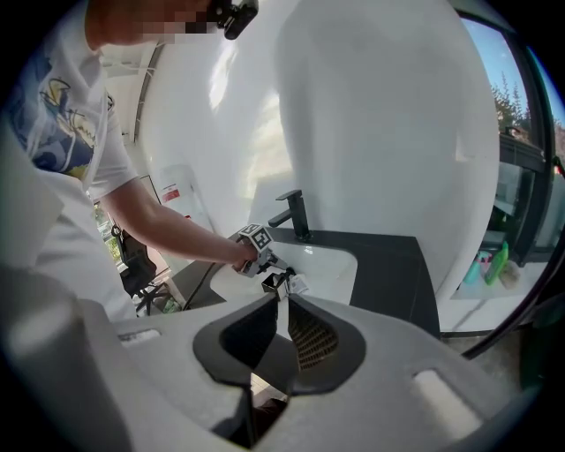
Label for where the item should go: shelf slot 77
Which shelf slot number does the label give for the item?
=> The label gives shelf slot 77.
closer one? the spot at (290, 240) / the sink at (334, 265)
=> The sink at (334, 265), by the look of it.
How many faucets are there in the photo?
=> There is one faucet.
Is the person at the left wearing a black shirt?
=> No, the person's shirt is white with a printed design.
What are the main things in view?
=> A person, a sink, a faucet, a dark countertop, a window, an office chair, a green bottle and gripper jaws.
